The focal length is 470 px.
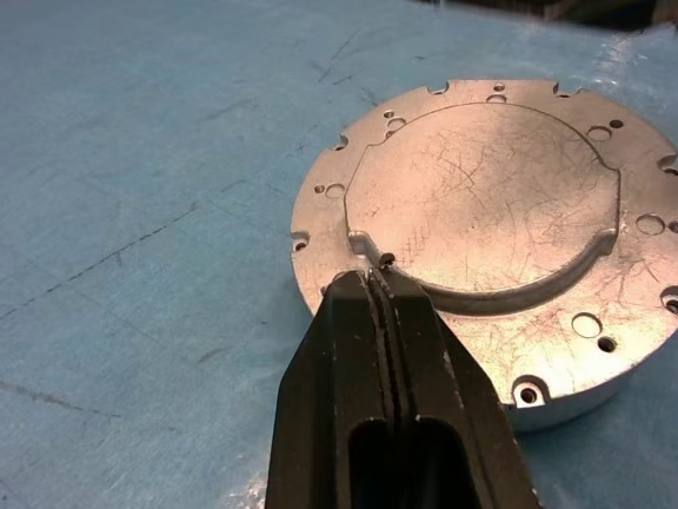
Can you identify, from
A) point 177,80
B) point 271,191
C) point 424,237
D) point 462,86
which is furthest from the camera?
point 177,80

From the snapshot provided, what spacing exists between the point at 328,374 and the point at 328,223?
0.064 metres

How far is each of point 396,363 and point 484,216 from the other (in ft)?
0.183

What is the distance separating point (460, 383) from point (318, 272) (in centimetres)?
5.7

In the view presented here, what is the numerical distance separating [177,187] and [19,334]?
7.8cm

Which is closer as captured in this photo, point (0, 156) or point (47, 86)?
point (0, 156)

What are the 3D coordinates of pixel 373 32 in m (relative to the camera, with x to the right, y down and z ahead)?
(0.022, -0.141, 0.291)

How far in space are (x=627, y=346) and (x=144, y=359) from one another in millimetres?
122

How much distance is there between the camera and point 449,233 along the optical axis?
0.110 metres

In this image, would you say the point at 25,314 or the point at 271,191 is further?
the point at 271,191

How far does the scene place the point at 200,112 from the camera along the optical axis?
23.2cm

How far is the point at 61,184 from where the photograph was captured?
0.632 feet

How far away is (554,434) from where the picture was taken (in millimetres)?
117

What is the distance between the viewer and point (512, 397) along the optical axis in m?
0.090

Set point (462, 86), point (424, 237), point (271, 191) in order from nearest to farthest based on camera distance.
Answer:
point (424, 237) → point (462, 86) → point (271, 191)

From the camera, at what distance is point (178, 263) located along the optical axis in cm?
15.9

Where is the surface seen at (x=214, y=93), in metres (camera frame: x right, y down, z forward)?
(-0.067, -0.086, 0.244)

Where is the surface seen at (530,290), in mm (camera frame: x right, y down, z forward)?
(41, 8, 100)

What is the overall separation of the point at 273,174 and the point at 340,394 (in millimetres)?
145

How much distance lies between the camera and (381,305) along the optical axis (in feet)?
0.275

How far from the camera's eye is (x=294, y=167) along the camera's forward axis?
0.647 ft

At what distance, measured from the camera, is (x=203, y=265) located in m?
0.158

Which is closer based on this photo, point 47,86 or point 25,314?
point 25,314
